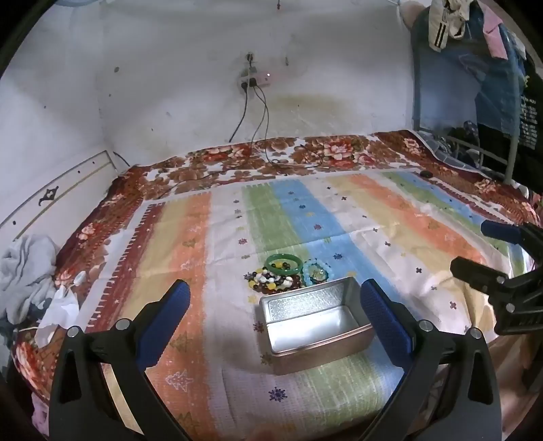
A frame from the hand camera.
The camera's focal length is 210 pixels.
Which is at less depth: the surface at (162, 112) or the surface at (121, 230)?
The surface at (121, 230).

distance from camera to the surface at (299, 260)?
Its depth is about 16.6 inches.

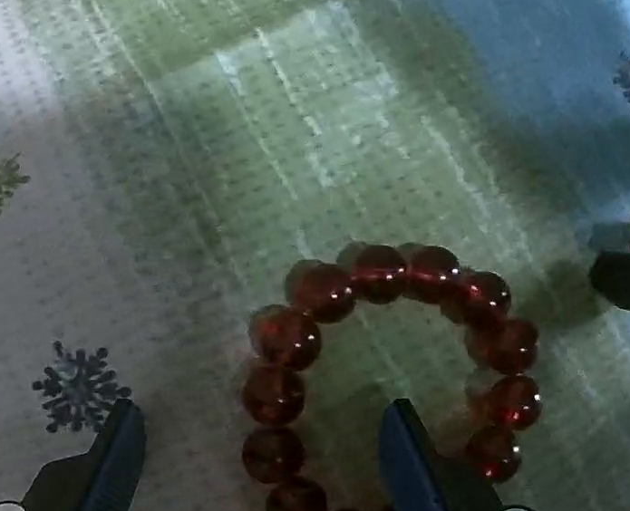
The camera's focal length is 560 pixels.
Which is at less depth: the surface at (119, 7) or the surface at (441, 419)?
The surface at (441, 419).

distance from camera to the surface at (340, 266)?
Its depth is about 5.1 inches.

